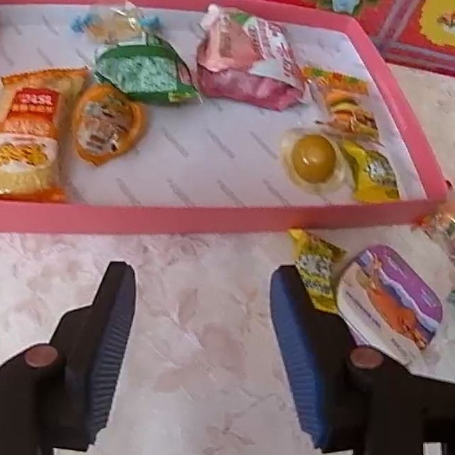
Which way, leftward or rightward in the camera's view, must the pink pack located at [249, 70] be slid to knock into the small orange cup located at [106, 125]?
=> Leftward
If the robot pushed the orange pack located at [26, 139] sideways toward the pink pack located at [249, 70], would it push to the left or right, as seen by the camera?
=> Right
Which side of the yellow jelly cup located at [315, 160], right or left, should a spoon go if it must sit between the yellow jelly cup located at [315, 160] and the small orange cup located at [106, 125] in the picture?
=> Left
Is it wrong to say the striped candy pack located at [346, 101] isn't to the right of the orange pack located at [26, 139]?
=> Yes
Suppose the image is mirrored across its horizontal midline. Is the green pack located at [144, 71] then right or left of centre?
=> Left
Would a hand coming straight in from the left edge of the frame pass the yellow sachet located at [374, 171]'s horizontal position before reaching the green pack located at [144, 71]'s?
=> No
